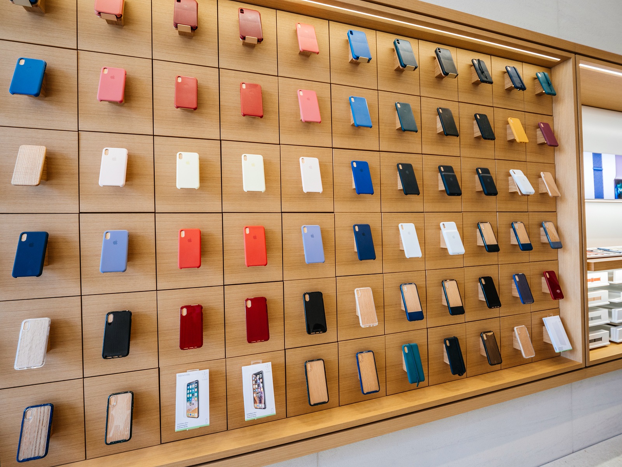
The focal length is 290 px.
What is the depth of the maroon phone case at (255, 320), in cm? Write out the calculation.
Opposite edges: (254, 297), (258, 342)
Actual size ≈ 22.6 cm
Size in pixels = √((258 - 254)² + (342 - 297)²) = 45 px
Depth = focal length · actual size / size in pixels = 290 · 22.6 / 45 = 145.6 cm
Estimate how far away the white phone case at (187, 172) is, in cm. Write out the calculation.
Opposite edges: (187, 152), (187, 188)
Actual size ≈ 17.3 cm
Size in pixels = 188 - 152 = 36 px
Depth = focal length · actual size / size in pixels = 290 · 17.3 / 36 = 139.4 cm
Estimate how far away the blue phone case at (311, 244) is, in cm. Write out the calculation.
Opposite edges: (310, 225), (315, 263)
Actual size ≈ 20.6 cm
Size in pixels = √((315 - 310)² + (263 - 225)²) = 38 px
Depth = focal length · actual size / size in pixels = 290 · 20.6 / 38 = 157.2 cm
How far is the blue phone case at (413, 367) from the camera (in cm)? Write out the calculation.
Opposite edges: (407, 343), (417, 386)
Actual size ≈ 25.9 cm
Size in pixels = √((417 - 407)² + (386 - 343)²) = 44 px
Depth = focal length · actual size / size in pixels = 290 · 25.9 / 44 = 170.7 cm
